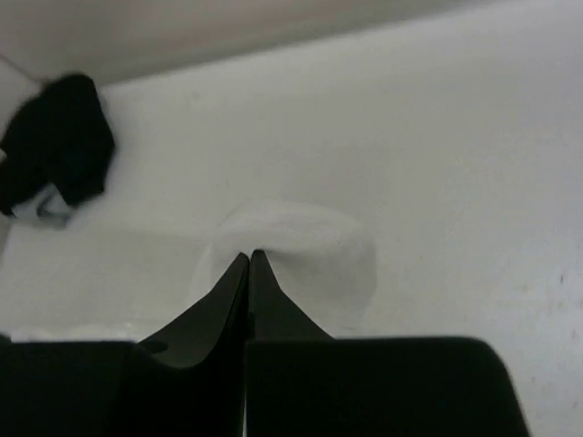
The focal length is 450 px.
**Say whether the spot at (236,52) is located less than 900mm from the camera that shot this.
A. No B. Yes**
B

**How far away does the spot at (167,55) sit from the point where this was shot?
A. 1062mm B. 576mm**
B

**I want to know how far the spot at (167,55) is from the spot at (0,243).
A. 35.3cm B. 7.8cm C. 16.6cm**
A

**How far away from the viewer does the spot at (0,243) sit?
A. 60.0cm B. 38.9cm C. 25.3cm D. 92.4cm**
A

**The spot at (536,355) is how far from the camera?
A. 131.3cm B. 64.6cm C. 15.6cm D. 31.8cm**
D

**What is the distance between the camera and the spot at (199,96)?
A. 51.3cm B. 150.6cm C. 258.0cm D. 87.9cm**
A

